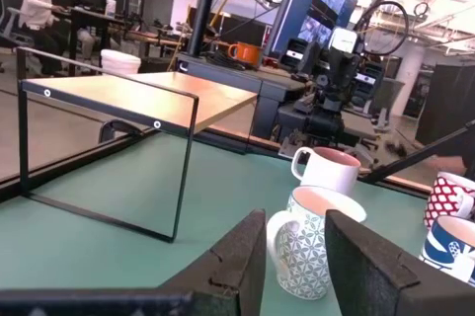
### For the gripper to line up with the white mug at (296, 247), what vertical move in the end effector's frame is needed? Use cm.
That's 13.5 cm down, gripper frame.

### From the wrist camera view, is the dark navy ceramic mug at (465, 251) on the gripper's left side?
no

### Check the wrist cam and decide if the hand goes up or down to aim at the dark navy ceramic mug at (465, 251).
I'd say down.

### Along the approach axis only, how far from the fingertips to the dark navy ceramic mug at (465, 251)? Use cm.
18.9 cm.

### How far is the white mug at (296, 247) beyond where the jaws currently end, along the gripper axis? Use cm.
Approximately 18.6 cm.

